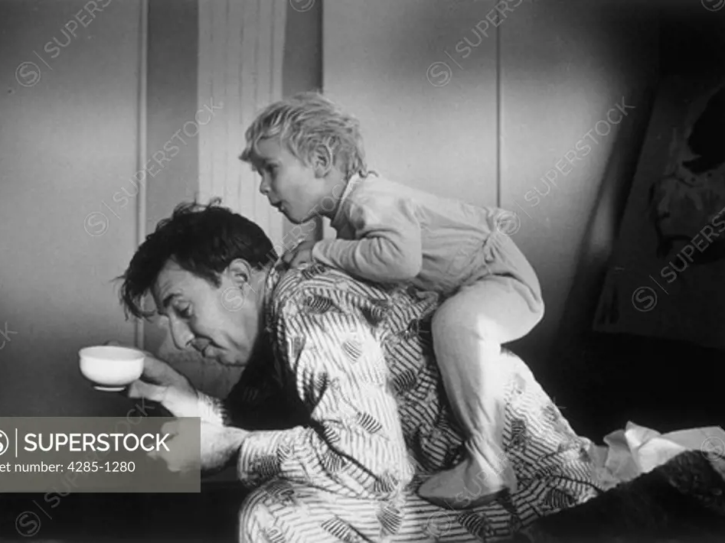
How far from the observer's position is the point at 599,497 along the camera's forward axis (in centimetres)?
216

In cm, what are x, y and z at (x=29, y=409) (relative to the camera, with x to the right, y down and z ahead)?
(-100, 42, 225)

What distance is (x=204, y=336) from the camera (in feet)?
7.09

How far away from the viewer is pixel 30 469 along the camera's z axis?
2257 millimetres

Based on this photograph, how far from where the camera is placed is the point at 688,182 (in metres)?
2.33

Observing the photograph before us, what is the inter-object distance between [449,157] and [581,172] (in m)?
0.41

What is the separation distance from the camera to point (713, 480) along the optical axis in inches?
87.3

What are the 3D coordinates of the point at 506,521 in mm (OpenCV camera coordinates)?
(407, 707, 2121)

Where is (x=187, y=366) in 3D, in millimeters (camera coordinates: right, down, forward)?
(-509, 277, 2175)

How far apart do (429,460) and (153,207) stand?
1091 mm

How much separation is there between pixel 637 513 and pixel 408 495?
2.21 ft

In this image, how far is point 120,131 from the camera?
224 cm

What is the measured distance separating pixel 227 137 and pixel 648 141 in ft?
4.20

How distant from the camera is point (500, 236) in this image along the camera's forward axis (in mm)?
2203

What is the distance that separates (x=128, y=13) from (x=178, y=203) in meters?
0.61

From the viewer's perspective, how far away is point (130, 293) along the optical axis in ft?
7.24

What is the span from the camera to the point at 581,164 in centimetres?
229

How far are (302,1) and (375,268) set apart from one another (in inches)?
33.8
